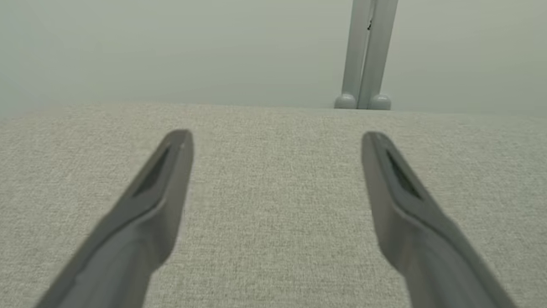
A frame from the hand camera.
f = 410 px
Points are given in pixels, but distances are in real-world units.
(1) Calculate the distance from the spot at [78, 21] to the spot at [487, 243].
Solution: 68.1 cm
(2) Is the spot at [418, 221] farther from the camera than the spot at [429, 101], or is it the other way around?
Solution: the spot at [429, 101]
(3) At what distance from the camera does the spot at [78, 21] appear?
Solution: 67.3 cm
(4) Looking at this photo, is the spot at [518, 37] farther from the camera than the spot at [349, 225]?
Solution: yes
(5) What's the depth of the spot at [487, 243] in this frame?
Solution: 27.1 cm
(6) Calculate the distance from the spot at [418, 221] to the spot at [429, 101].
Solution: 75.9 cm
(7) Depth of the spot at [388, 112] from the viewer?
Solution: 44.7 cm
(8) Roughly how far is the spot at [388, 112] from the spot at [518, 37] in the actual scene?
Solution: 43.5 cm
